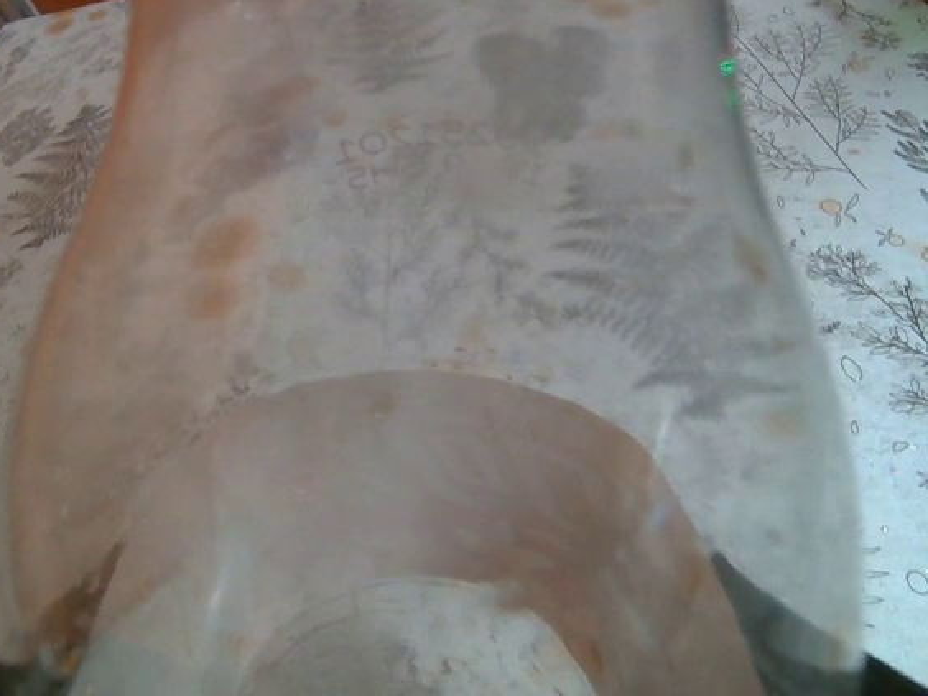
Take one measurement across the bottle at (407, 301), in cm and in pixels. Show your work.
Real span ≈ 35.4 cm
Endpoints: (46, 301), (802, 301)
Apparent span = 802 - 46 = 756 px
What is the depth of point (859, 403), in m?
0.216
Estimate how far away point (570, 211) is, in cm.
29.6
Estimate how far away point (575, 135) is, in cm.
32.8
